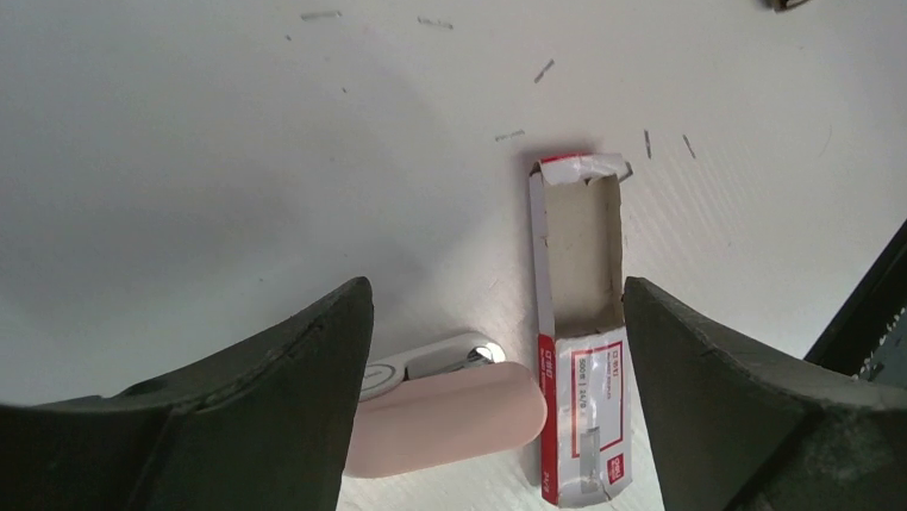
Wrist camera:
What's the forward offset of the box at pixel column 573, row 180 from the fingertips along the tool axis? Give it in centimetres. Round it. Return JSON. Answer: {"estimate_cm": 6}
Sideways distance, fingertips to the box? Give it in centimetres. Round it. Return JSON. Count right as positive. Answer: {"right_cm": 3}
